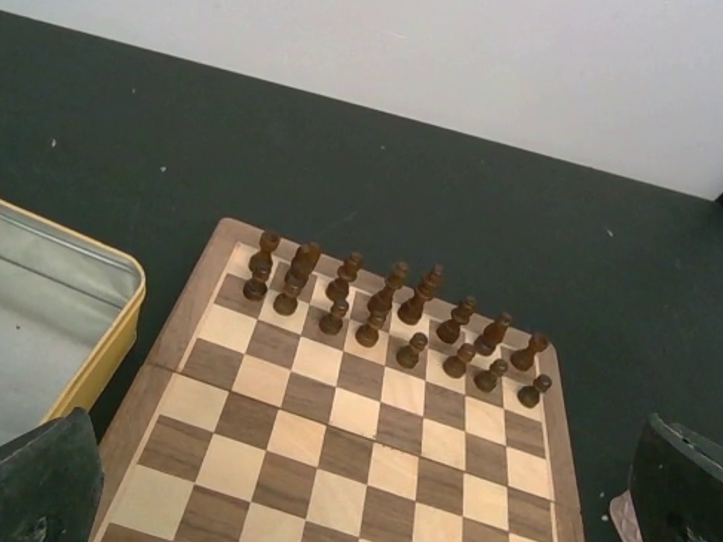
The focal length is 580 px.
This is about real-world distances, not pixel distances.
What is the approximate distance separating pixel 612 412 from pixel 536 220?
0.791ft

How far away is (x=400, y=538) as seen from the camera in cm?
32.2

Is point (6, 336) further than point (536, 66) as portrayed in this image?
No

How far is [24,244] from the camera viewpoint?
35.2cm

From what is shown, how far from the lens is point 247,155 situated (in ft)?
1.78

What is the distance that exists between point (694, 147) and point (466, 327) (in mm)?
618

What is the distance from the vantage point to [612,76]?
742 millimetres

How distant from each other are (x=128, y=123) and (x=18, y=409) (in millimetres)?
284

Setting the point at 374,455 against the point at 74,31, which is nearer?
the point at 374,455

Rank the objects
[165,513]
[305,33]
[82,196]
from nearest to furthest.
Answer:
[165,513] → [82,196] → [305,33]

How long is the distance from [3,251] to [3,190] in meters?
0.08

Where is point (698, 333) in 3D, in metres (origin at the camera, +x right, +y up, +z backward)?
(0.362, -0.067, -0.621)

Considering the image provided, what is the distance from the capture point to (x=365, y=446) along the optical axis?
0.35m

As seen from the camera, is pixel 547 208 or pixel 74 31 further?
pixel 547 208

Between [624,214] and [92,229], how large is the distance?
63.1 cm

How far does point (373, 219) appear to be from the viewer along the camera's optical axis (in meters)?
0.55

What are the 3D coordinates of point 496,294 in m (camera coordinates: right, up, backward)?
(0.125, -0.022, -0.538)

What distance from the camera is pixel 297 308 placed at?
1.333 ft

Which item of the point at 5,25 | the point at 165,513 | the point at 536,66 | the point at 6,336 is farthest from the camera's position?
the point at 536,66

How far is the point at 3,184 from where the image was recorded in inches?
16.36

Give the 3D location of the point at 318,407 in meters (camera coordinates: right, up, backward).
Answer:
(-0.026, -0.083, -0.358)

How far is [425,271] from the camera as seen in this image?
52.2cm

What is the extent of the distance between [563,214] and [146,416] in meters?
0.54
